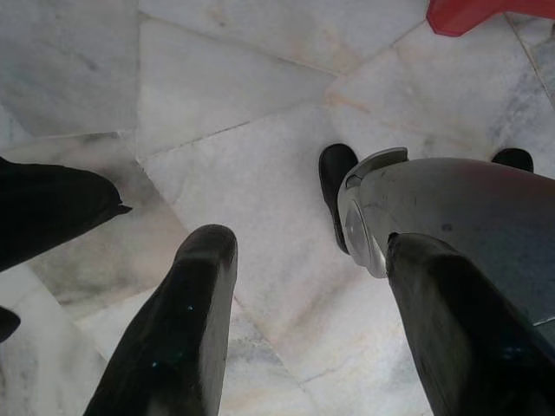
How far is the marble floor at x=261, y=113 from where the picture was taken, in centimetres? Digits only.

59.5

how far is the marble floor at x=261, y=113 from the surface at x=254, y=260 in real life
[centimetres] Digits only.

26.1

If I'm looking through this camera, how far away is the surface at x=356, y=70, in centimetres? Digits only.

57.2

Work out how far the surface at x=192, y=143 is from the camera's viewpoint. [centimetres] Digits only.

61.3

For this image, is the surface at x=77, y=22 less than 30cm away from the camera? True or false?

False.

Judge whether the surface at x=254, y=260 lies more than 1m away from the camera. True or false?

False.

